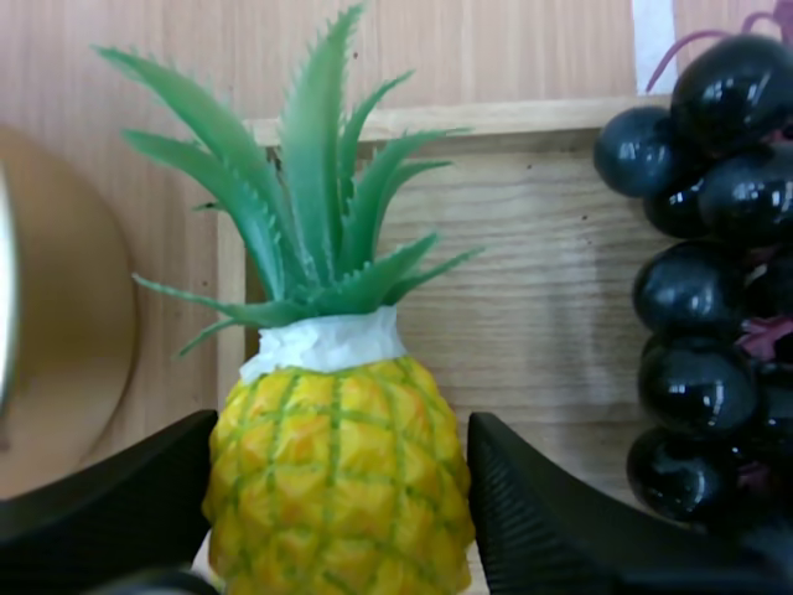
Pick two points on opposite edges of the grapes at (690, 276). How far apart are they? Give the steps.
Actual size: about 1.9 cm
Edge pixels: (686, 329), (693, 242)
Apparent size = sqrt((693 - 686)^2 + (329 - 242)^2) = 87 px
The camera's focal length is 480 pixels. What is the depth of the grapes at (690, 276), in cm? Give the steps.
Depth = focal length * actual size / apparent size = 480 * 1.9 / 87 = 10.5 cm
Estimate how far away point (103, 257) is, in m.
0.143
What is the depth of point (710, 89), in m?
0.088
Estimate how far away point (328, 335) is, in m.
0.098
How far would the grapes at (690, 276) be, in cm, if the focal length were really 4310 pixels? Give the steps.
Depth = focal length * actual size / apparent size = 4310 * 1.9 / 87 = 94.1 cm
